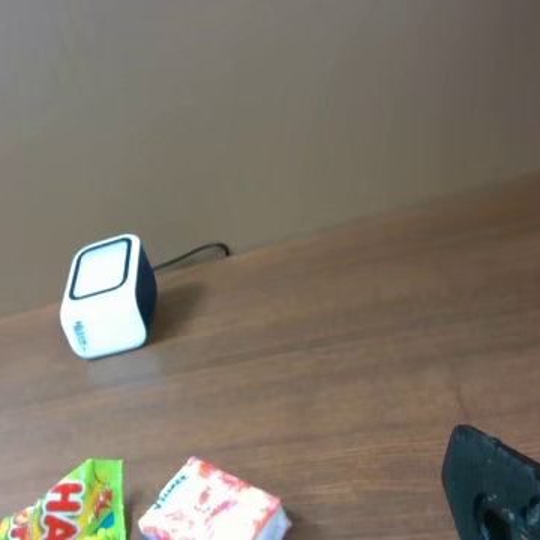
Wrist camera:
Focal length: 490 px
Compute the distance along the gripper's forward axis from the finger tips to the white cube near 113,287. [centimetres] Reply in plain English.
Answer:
In the gripper's forward direction, the gap from the tips to the white cube near 113,287 measures 39cm.
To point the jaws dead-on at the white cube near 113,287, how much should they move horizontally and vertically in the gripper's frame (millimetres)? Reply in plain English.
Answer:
The sideways and vertical offset from the gripper's axis to the white cube near 113,287 is 106mm to the left and 162mm down.
